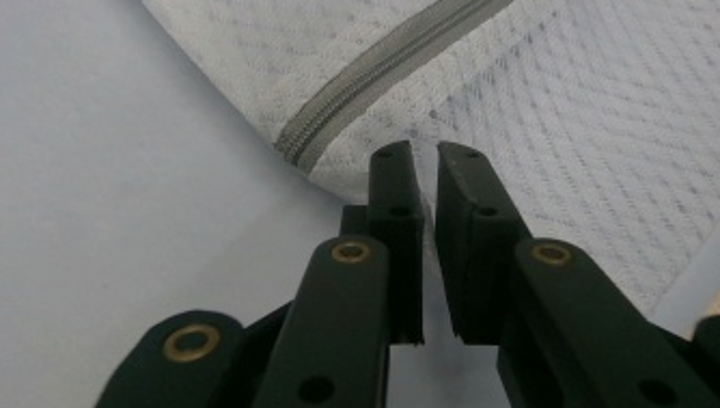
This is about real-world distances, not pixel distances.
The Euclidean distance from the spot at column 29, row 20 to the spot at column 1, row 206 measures 5.8 cm.
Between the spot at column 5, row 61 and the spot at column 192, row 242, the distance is 8.1 cm.
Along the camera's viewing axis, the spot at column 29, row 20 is 14.6 cm out.
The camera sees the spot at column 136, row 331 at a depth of 12.2 cm.
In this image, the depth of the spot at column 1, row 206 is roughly 13.2 cm.
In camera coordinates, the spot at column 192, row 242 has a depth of 12.8 cm.
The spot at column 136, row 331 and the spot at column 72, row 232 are 3.3 cm apart.
